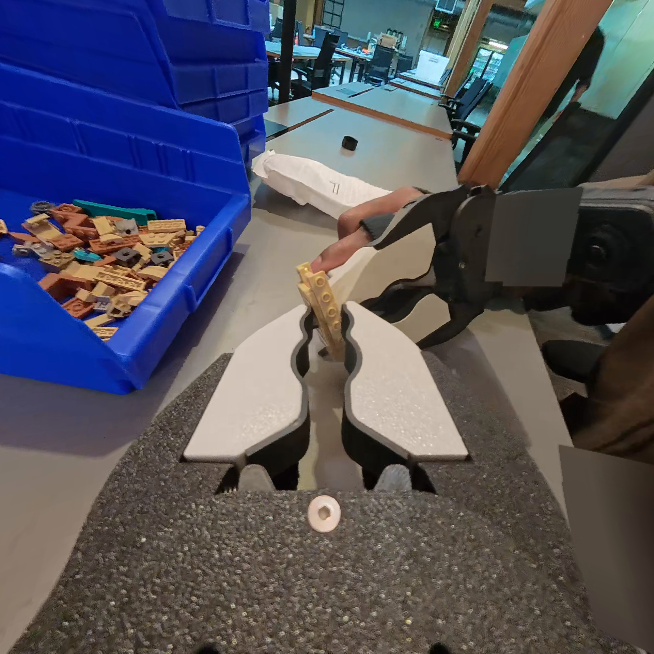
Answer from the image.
Q: Depth to point column 272, row 77, please. Roughly is fine.
A: 3.37 meters.
Q: Point column 168, row 354 or point column 468, row 402: which one is nearer the camera?
A: Point column 468, row 402.
Q: How much larger is the depth of point column 574, row 5 than that of point column 243, row 486? Roughly is fine.
A: 0.92 meters.
Q: Range to point column 267, row 5? Roughly is fine.
A: 0.32 meters.
